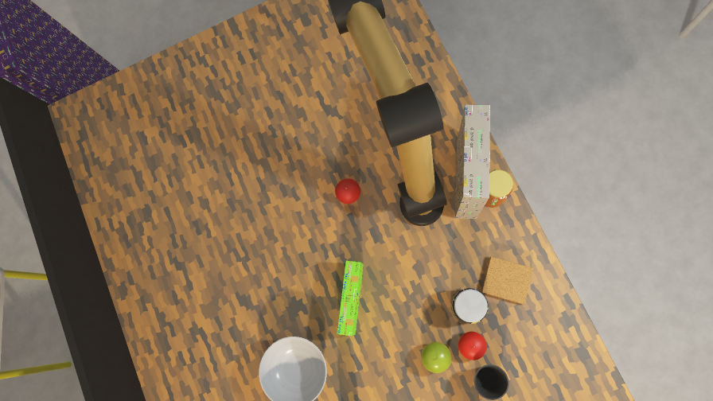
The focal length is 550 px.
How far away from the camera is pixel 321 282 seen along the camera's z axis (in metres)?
1.520

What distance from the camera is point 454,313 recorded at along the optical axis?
138.9 centimetres

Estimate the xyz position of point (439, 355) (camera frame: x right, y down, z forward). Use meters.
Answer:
(0.209, 0.388, 1.381)

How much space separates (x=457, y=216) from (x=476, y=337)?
1.043 feet

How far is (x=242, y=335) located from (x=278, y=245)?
0.868 ft

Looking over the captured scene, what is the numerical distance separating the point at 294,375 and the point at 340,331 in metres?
0.196

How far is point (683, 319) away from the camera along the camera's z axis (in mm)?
2203

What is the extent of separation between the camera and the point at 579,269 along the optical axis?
2.285m

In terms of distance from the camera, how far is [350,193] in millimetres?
1495

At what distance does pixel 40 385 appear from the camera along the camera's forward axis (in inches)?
96.56

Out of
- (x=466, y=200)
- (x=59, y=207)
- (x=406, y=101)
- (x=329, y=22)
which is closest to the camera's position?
(x=406, y=101)

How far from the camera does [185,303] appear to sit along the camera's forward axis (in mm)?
1553

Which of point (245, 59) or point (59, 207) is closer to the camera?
point (59, 207)

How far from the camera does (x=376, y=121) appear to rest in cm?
159.1

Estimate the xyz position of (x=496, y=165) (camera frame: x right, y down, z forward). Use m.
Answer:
(0.388, -0.098, 1.527)

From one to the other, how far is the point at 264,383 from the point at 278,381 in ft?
0.157

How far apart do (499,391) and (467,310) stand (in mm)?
215

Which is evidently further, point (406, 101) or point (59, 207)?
point (59, 207)

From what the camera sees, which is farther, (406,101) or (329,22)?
(329,22)

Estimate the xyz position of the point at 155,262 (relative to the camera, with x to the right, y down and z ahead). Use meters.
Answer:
(-0.579, 0.178, 1.586)

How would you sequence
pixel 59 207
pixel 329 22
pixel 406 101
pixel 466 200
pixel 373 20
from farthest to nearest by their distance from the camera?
pixel 329 22, pixel 59 207, pixel 466 200, pixel 373 20, pixel 406 101

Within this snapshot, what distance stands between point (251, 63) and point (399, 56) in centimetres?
76.1

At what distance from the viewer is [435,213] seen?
1485 mm
